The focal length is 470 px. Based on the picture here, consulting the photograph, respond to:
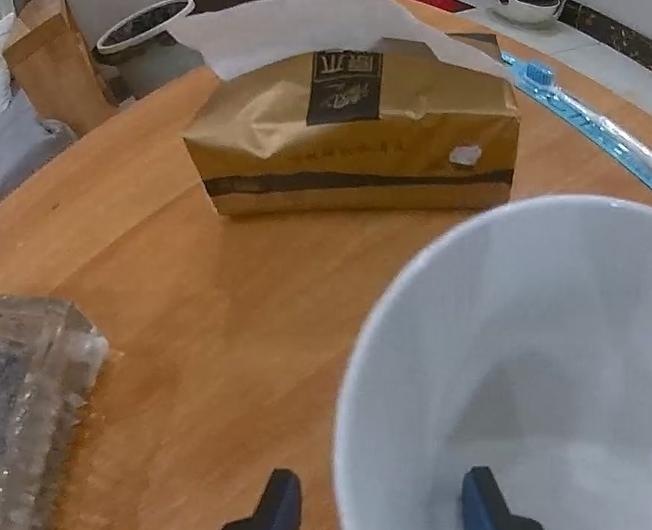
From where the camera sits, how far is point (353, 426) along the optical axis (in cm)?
8.4

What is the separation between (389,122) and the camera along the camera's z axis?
19.4 cm

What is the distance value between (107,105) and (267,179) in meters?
0.736

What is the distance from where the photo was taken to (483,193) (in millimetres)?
218

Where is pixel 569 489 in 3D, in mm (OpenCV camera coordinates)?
(74, 66, 114)

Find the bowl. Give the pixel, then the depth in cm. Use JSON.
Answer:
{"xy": [595, 379], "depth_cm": 12.0}

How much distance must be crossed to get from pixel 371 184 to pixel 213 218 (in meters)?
0.097

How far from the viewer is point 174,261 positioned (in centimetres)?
25.2

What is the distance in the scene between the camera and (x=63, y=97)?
0.696m

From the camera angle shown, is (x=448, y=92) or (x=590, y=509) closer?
(x=590, y=509)

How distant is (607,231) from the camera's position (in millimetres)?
105

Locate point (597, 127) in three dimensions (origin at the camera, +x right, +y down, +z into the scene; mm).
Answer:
(174, -101, 261)

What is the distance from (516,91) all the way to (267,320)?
0.238 m

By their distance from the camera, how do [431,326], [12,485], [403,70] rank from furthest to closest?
[403,70]
[12,485]
[431,326]

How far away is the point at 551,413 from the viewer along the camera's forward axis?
0.122m

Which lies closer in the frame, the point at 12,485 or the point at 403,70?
the point at 12,485

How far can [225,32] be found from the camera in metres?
0.189

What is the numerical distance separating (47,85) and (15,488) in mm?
753

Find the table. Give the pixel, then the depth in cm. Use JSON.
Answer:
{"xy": [233, 333], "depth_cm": 21.4}

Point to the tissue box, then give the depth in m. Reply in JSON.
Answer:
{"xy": [353, 152], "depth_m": 0.209}
